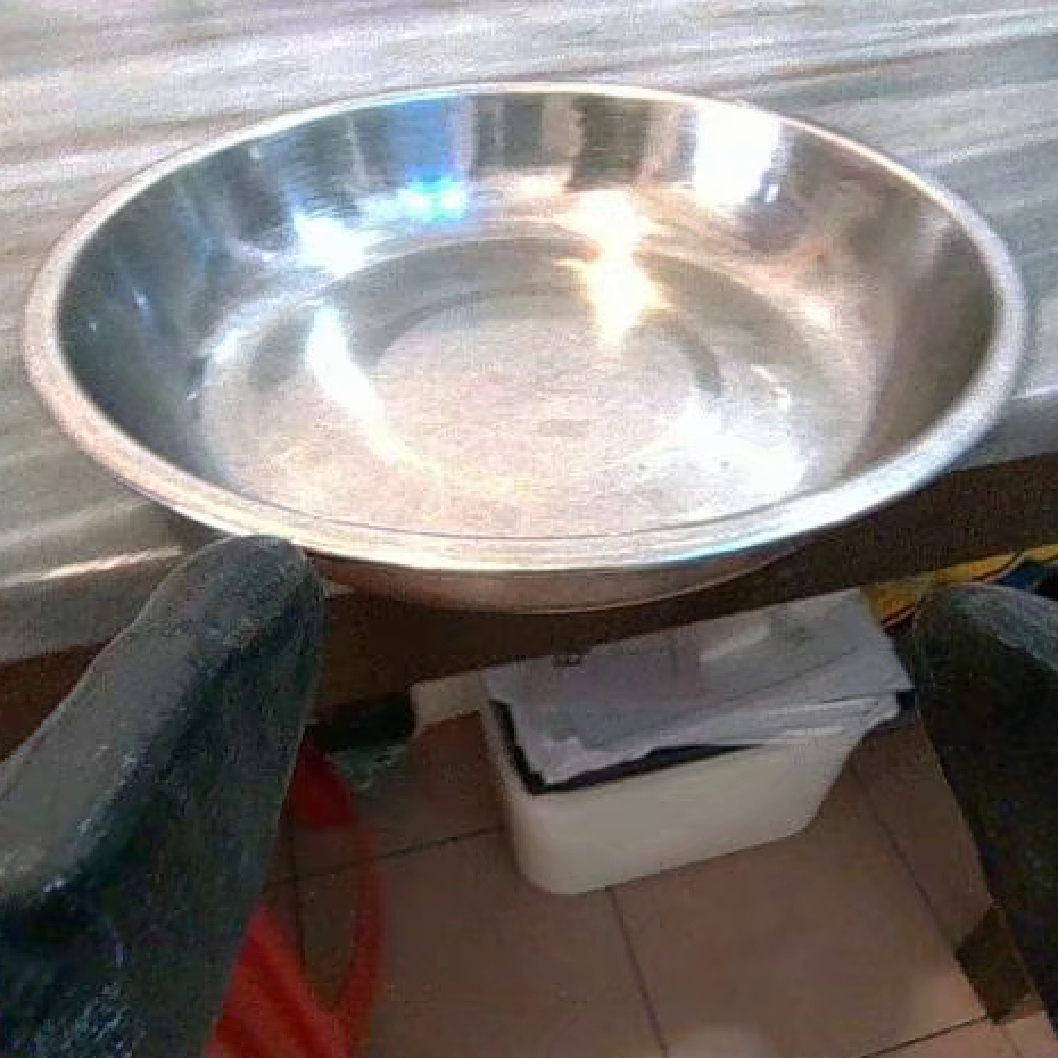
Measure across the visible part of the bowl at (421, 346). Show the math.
Physical size ≈ 15.3 cm
Endpoints: (23, 346), (1022, 346)
Size in the image = 1022 − 23 = 999 px
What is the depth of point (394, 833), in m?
0.90
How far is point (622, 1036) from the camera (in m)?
0.78
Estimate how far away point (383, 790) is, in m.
0.93
